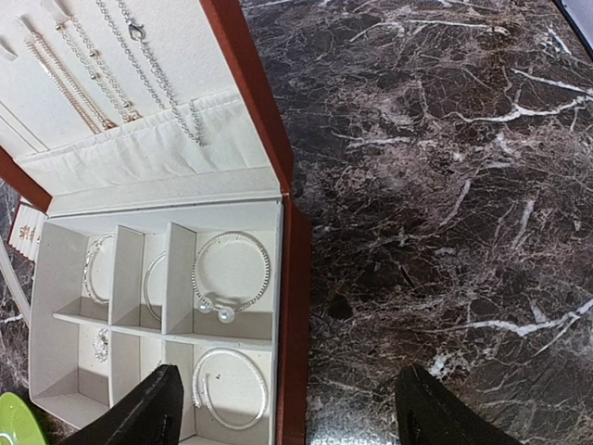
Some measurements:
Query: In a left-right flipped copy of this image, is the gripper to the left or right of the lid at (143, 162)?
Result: left
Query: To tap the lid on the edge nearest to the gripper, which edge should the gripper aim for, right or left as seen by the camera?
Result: right
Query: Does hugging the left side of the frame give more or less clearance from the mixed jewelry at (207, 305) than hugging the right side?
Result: less
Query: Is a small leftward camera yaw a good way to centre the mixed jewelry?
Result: yes
